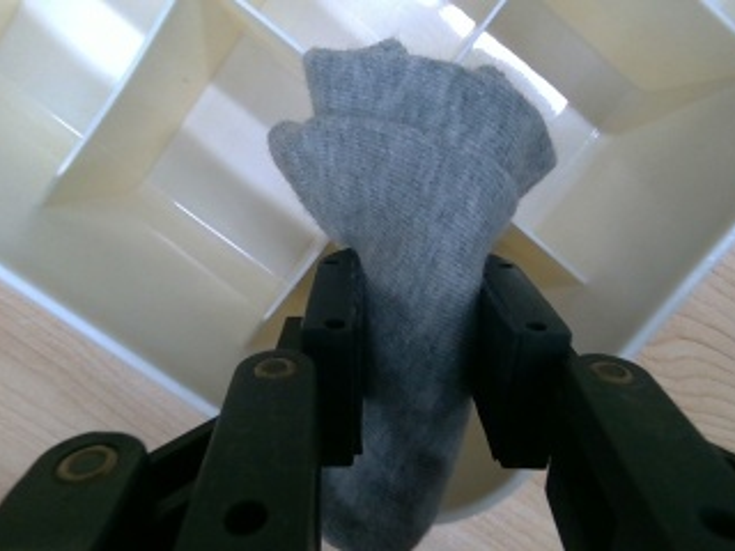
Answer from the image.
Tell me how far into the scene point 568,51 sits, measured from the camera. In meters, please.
Approximately 0.156 m.
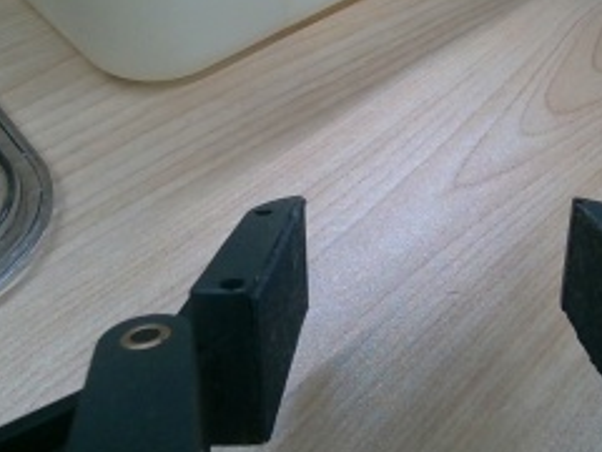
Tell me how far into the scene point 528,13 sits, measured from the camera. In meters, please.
Approximately 0.191 m.
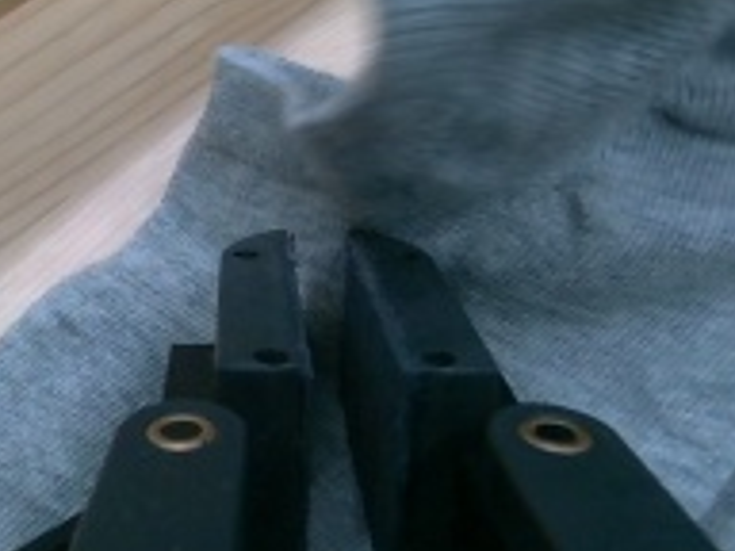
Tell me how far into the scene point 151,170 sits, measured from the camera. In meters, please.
Approximately 0.128 m.
